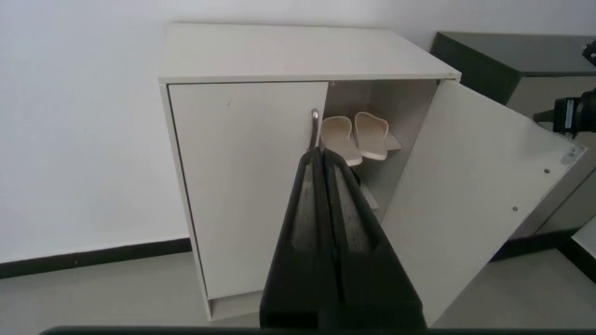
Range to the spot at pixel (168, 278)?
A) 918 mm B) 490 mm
A

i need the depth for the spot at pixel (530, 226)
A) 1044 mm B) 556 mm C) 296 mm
A

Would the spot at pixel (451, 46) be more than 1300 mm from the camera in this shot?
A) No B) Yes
A

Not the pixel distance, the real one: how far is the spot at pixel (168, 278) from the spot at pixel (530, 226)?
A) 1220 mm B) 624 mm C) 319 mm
A

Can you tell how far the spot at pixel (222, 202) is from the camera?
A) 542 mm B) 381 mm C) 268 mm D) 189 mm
A

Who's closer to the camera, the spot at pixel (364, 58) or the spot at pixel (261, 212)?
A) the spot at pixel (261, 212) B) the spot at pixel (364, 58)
B

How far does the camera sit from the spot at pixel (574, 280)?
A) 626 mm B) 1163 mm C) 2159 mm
B

